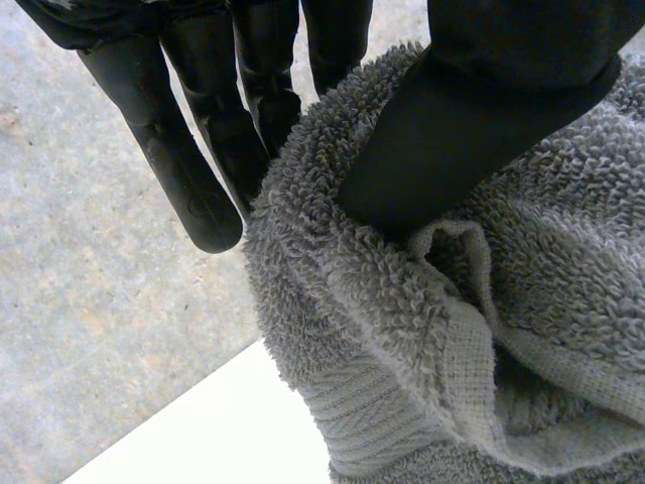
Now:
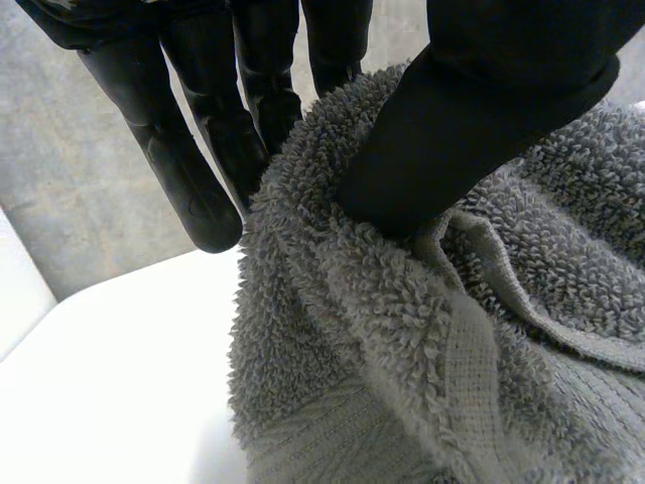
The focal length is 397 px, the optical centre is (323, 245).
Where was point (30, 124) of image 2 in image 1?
out of view
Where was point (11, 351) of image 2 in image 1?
out of view
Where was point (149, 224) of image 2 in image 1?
[71, 421]
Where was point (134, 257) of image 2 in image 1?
[61, 464]
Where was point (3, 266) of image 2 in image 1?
out of view
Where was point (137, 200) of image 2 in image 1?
[51, 400]
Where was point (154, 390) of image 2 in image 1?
out of view
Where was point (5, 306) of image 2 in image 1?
out of view
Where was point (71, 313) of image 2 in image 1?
out of view
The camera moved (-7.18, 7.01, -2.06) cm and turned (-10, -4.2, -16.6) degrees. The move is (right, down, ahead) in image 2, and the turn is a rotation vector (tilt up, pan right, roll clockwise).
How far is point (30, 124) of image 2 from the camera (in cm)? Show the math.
Same point in image 1: out of view, so can't triangulate
Estimated depth: about 50.6 cm
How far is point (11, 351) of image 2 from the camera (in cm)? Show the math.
Same point in image 1: out of view, so can't triangulate
Estimated depth: about 46.2 cm
